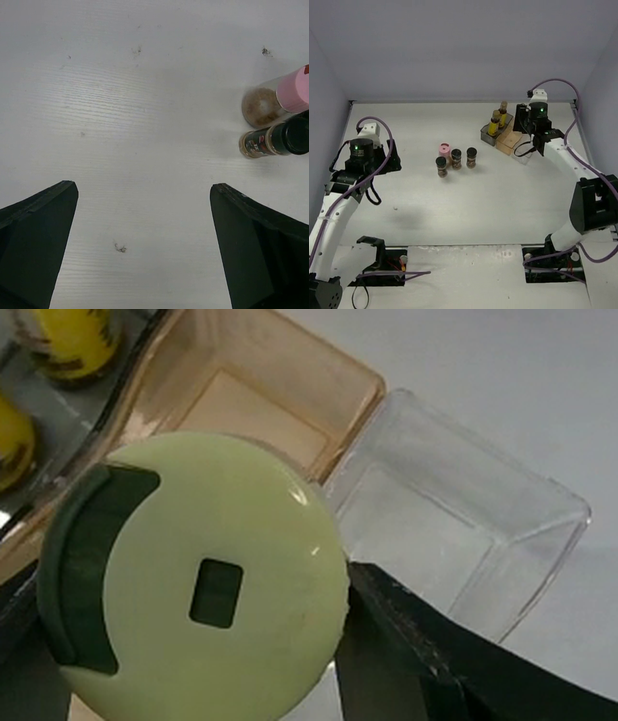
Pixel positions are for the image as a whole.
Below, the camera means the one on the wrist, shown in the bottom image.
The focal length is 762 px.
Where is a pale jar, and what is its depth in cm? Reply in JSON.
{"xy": [195, 571], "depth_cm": 11.1}
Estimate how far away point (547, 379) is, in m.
0.332
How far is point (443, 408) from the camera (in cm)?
33.1
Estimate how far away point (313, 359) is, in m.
0.289
